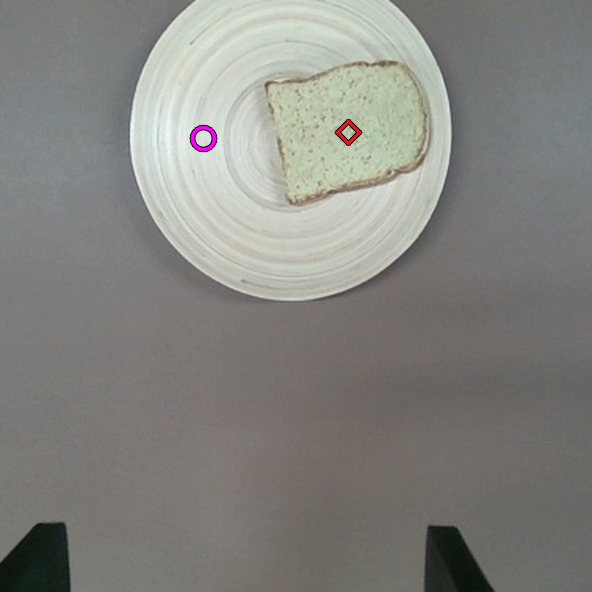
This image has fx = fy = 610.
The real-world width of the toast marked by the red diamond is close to 15 cm.
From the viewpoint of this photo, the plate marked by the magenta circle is 60 cm away.
